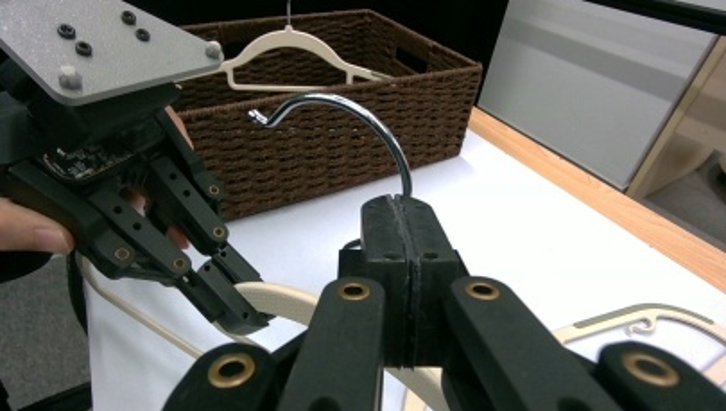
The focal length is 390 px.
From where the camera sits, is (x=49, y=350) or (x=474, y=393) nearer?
(x=474, y=393)

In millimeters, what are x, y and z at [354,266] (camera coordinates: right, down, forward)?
(-2, 15, 94)

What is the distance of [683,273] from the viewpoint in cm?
37.1

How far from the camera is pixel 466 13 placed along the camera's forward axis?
1.410 meters

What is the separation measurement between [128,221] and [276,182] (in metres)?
0.232

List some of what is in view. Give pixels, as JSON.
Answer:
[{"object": "metal hook", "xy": [357, 113]}]

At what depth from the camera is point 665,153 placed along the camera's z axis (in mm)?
1320

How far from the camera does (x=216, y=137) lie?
0.336m

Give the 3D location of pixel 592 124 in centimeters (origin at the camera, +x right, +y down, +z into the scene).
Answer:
(82.4, -29.0, 139.7)

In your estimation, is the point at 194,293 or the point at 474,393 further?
the point at 194,293

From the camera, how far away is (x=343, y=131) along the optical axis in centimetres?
39.4

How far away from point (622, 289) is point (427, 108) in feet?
0.852

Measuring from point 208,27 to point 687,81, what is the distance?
133.5 cm

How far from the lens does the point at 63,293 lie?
1066 millimetres

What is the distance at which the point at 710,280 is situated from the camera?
1.281 ft

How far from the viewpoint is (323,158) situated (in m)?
0.399

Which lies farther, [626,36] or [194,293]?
[626,36]

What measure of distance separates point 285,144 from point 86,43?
24.9 cm
